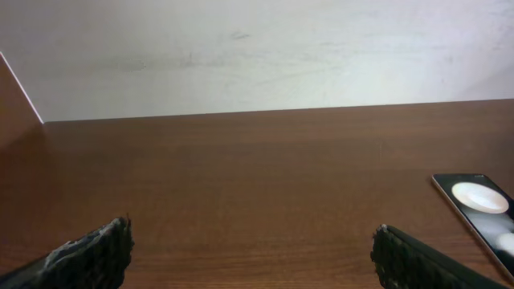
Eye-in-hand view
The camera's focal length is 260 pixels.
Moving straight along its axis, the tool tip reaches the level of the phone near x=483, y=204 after 18.5 cm.
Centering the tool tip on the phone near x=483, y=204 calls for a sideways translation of 27.9 cm right.
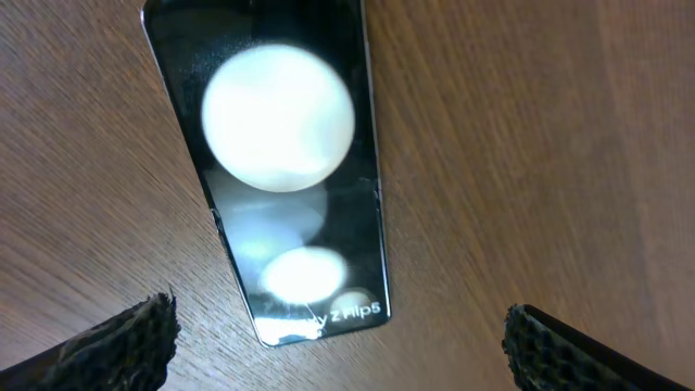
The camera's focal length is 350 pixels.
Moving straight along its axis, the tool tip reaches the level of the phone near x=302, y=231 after 6.4 cm.
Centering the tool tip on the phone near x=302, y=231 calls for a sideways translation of 2.0 cm left.
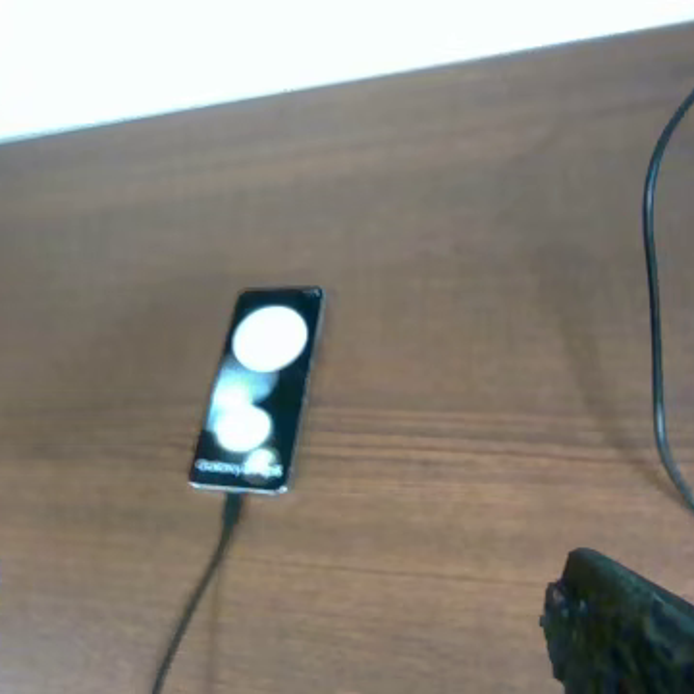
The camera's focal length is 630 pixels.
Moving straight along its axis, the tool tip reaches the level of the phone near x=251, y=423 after 29.7 cm.
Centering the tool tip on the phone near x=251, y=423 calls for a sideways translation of 1.8 cm left.
